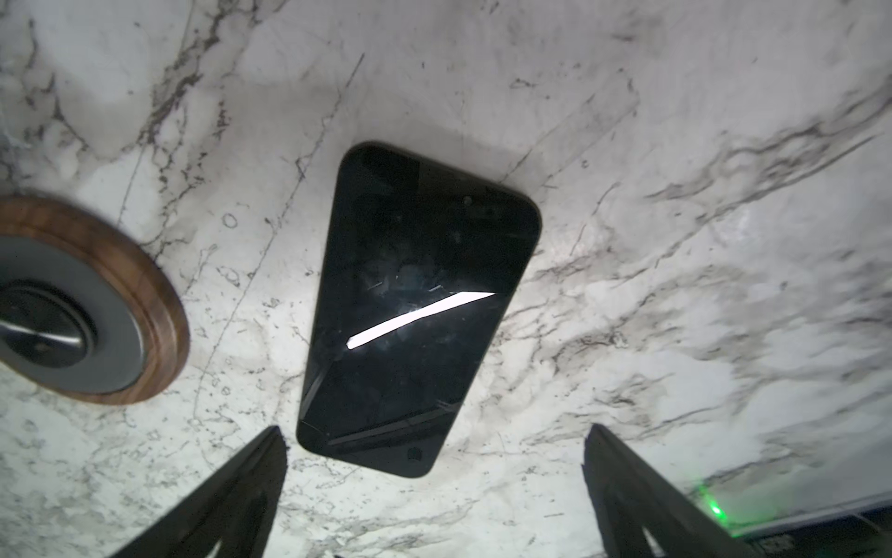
Question: From where the fingers are now, what move reaches the phone @ 432,235? Give all three directions. (Unit: inches) Leave out the unit. Use signs: + is right and down and forward.
Answer: (-0.1, -1.8, 1.9)

